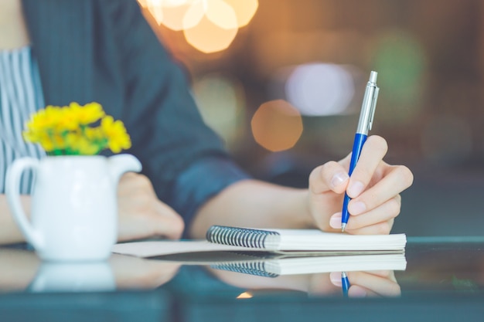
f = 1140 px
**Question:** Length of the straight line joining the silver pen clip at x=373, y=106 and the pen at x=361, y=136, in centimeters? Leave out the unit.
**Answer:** 3.3

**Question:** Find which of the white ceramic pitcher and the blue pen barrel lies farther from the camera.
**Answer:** blue pen barrel

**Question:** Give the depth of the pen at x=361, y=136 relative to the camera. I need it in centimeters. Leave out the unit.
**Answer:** 93.1

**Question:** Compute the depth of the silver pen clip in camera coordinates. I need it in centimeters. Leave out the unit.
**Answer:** 94.8

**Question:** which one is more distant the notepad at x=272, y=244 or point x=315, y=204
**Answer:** point x=315, y=204

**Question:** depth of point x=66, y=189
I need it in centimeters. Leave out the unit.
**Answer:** 79.6

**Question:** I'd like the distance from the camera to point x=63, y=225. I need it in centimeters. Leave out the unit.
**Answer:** 79.7

